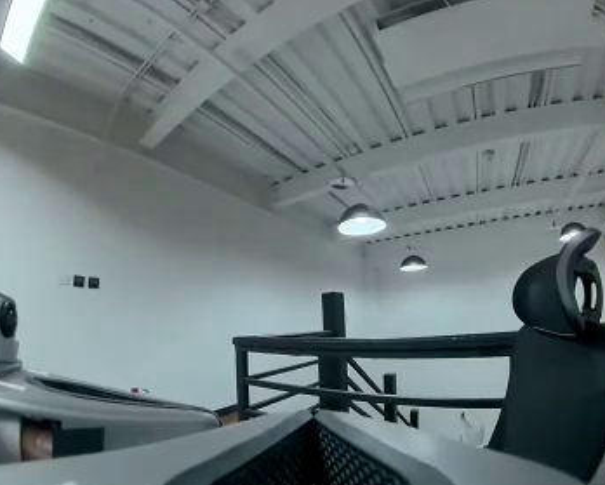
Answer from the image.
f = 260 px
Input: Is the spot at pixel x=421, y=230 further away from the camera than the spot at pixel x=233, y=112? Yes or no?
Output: Yes
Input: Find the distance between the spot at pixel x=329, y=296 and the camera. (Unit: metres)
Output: 2.26
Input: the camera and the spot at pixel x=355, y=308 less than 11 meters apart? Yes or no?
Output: Yes
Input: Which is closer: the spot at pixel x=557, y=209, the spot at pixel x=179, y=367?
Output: spot at pixel x=179, y=367
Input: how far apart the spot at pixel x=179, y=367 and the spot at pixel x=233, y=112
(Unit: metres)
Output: 2.55
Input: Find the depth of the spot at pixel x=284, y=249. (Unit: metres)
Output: 3.80
